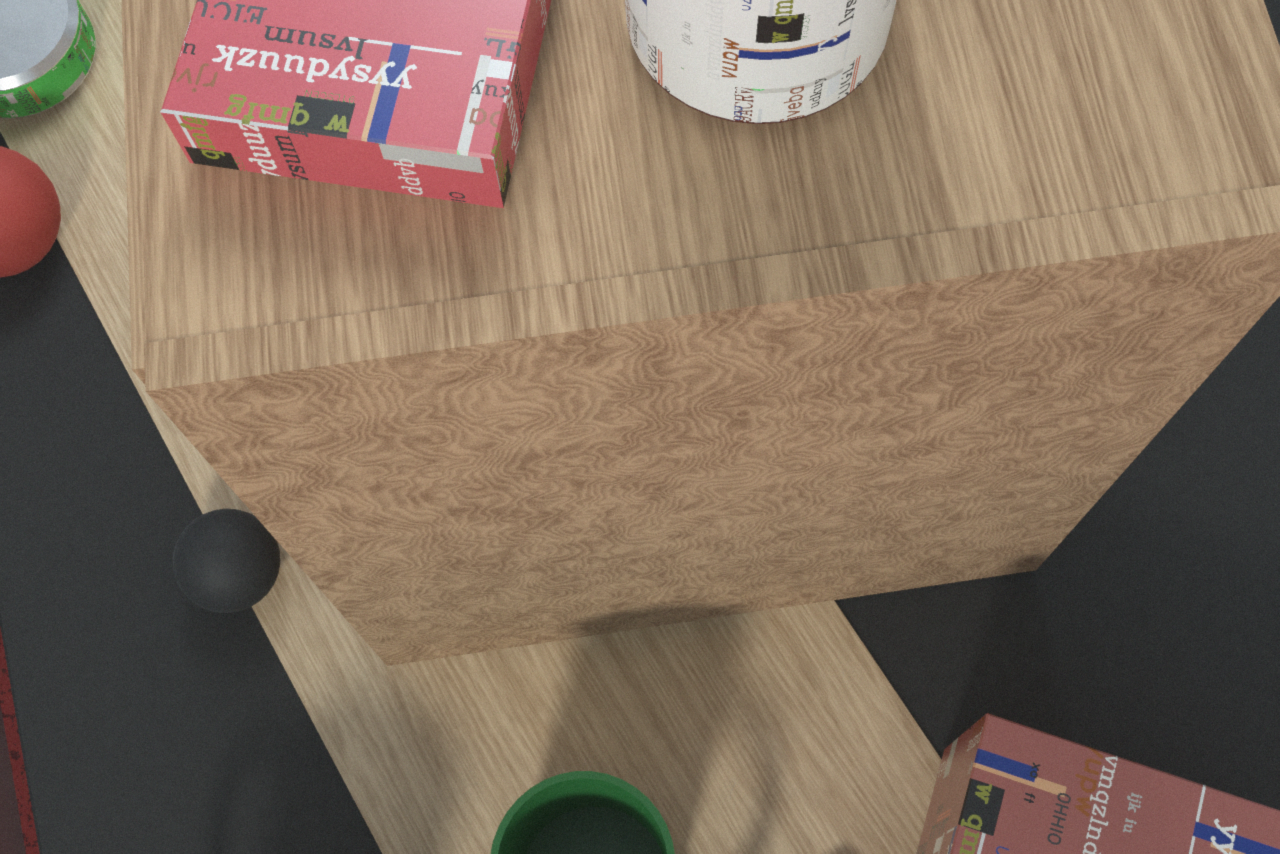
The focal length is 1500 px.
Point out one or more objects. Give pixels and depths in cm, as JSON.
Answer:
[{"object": "ball", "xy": [226, 560], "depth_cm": 68.8}]

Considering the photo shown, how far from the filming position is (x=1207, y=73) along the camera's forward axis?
1.358 feet

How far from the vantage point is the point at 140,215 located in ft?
1.326

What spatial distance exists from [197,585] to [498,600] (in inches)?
6.10

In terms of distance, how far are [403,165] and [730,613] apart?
0.381m

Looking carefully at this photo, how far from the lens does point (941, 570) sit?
27.56 inches

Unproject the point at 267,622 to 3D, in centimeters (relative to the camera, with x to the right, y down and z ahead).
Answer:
(-18.1, 9.5, 72.6)

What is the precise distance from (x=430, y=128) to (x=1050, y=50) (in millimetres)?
174

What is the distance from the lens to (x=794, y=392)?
1.491ft

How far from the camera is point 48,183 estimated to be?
771mm

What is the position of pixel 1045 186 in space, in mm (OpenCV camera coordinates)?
(109, -65, 402)

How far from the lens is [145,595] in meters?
0.734

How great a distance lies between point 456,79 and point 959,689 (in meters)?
0.437

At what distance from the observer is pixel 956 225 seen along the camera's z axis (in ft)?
1.308

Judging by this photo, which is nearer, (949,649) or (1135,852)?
(1135,852)

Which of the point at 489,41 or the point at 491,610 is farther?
the point at 491,610

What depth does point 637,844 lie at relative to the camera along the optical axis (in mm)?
683

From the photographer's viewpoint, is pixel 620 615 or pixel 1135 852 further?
pixel 620 615
